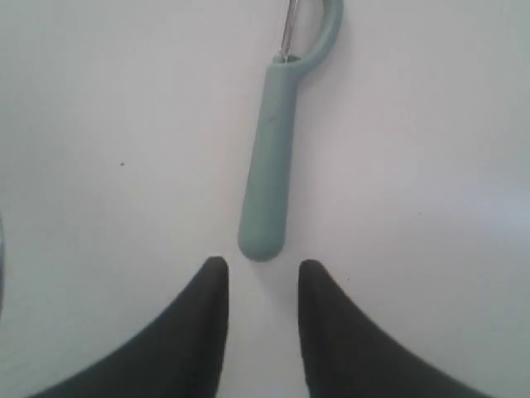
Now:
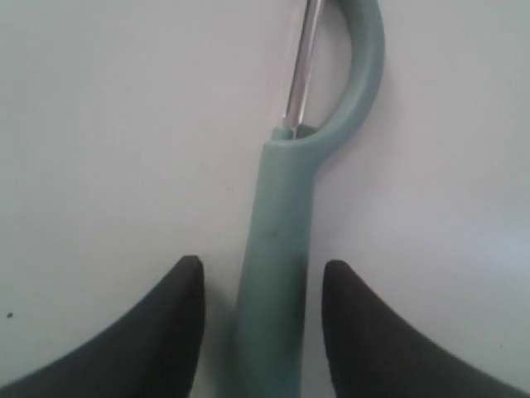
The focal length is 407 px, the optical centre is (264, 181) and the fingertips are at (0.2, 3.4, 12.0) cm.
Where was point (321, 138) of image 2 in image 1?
[304, 62]
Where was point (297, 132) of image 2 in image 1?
[288, 59]
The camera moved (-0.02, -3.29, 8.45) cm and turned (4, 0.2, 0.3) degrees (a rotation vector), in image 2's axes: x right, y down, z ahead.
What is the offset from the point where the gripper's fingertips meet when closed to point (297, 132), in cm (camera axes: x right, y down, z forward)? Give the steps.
In image 1: (288, 59)
Lens distortion: small
Corrected for the turn = (288, 59) rotated by (-4, -0.2, -0.3) degrees = (286, 89)
Disparity in y = 89 − 132 = -43 px
Pixels from centre = 89 − 181 = -92 px
Depth = (focal length × move down − pixels from centre × move ahead) ÷ disparity = (407 × (-3.29) − (-92) × 8.45) ÷ (-43) = (-1339.03 − (-777.4)) ÷ (-43) = -561.63 ÷ (-43) = 13.1 cm
Right of the camera = (x − centre x) × depth ÷ focal length = (297 − 264) × 13.1 ÷ 407 = 1.1 cm
Down from the camera = (y − centre y) × depth ÷ focal length = (132 − 181) × 13.1 ÷ 407 = -1.6 cm
From the fingertips = (right, down, depth) − fingertips = (1.1, -1.6, 13.1) − (0.2, 3.4, 12.0) = (0.9, -5.0, 1.1) cm
Between the fingers? no
